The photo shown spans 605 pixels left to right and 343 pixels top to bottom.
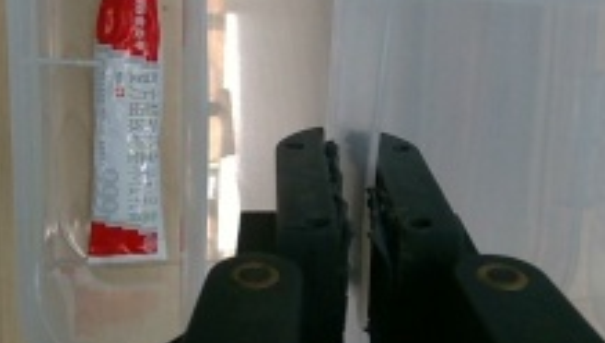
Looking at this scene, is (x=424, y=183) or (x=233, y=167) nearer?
(x=424, y=183)

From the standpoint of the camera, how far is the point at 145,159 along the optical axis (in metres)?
0.227

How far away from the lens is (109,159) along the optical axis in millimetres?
222

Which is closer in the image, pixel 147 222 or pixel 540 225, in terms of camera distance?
pixel 147 222

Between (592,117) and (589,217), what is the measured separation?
1.94 inches

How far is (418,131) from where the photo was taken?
10.36 inches

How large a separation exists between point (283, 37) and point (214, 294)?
0.209m

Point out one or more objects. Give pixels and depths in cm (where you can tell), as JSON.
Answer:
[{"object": "inner tray wall", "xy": [341, 15]}, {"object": "small glue tube", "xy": [128, 120], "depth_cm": 22.1}]

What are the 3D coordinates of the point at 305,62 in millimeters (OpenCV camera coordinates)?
(1, -49, 270)

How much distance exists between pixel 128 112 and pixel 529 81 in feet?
0.570

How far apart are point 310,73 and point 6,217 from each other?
0.143 m

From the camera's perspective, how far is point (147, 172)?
0.749 ft

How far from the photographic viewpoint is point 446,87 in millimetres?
262

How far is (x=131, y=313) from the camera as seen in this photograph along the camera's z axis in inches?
9.76

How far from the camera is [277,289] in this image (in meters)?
0.070

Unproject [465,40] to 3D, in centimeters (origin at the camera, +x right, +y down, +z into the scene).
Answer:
(7.0, -5.7, 25.8)

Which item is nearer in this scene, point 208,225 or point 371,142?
point 371,142

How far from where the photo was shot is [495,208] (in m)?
0.281
